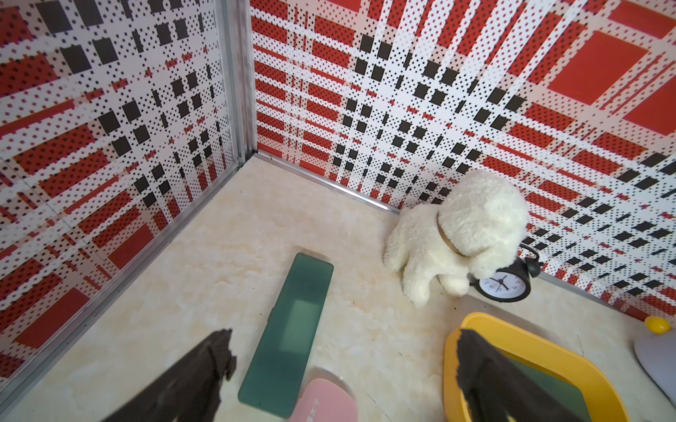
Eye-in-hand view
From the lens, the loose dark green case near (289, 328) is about 0.331 metres away.
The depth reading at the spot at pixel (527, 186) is 0.462 metres.
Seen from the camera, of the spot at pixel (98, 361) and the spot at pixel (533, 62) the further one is the spot at pixel (533, 62).
